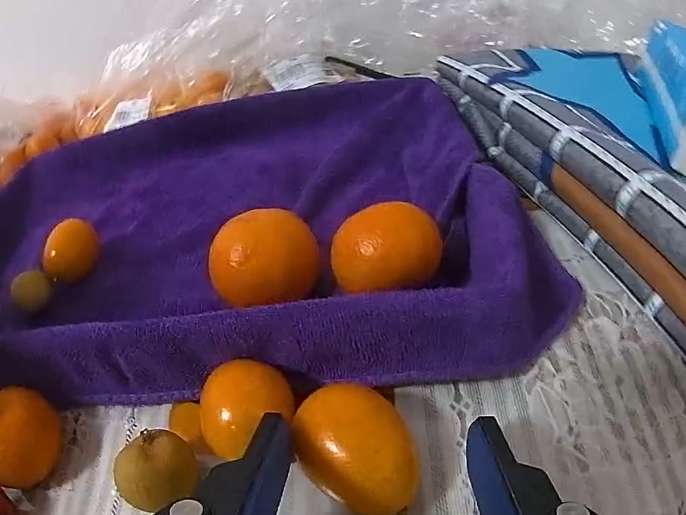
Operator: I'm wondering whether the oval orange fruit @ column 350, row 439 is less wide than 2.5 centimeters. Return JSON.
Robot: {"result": false}
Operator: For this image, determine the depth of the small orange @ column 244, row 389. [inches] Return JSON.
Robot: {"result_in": 5.0}
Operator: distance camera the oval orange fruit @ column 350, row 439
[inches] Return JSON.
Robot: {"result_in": 4.5}
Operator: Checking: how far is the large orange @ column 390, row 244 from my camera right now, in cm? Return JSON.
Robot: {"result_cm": 14.9}
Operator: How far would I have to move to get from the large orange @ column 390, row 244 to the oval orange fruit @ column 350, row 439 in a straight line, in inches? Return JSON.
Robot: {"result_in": 2.6}
